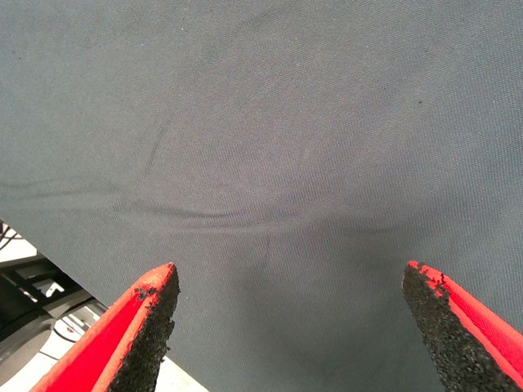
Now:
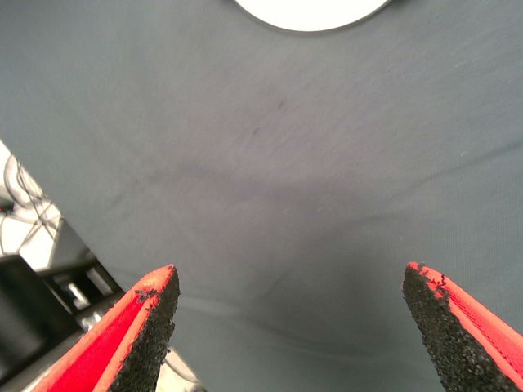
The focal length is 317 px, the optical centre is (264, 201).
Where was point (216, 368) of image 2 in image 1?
[116, 276]
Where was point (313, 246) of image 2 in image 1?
[185, 77]
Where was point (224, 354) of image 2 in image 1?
[119, 255]
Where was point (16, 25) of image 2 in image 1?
out of view
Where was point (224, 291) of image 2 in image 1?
[98, 172]
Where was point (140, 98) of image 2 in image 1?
out of view
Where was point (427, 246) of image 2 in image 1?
[329, 33]
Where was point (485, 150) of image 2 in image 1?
out of view
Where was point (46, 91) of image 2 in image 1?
out of view
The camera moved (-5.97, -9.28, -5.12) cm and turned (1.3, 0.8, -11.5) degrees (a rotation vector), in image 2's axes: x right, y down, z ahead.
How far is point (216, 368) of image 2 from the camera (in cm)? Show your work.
Same point in image 1: (116, 276)
Lens distortion: small
Corrected for the turn = (116, 276) rotated by (-1.3, -0.8, 11.5) degrees = (97, 252)
Shift in x = 97 - 216 = -119 px
Pixels from centre = 97 - 264 = -167 px
Depth = (focal length × move right - pixels from centre × move ahead) / shift = (317 × (-5.97) - (-167) × (-5.12)) / (-119) = (-1892.49 - 855.04) / (-119) = -2747.53 / (-119) = 23.1 cm
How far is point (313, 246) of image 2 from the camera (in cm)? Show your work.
Same point in image 1: (185, 77)
Lens distortion: small
Corrected for the turn = (185, 77) rotated by (-1.3, -0.8, 11.5) degrees = (207, 71)
Shift in y = 71 - 246 = -175 px
Pixels from centre = 71 - 201 = -130 px
Depth = (focal length × move down - pixels from centre × move ahead) / shift = (317 × (-9.28) - (-130) × (-5.12)) / (-175) = (-2941.76 - 665.6) / (-175) = -3607.36 / (-175) = 20.6 cm
